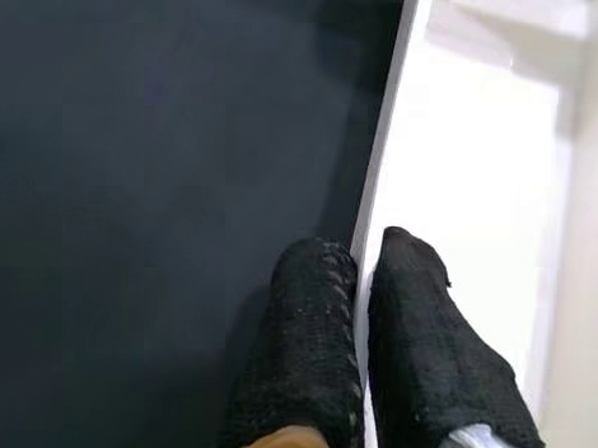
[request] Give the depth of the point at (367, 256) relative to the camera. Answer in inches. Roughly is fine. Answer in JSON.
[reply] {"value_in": 3}
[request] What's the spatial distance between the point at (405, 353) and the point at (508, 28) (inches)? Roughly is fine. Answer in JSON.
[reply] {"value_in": 6}
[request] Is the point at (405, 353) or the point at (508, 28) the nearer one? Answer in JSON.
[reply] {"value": "point at (405, 353)"}
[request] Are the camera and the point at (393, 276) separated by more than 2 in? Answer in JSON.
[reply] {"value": true}
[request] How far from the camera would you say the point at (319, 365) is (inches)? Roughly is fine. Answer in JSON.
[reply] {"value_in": 2}
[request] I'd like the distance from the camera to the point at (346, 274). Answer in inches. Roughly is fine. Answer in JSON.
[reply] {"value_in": 3}
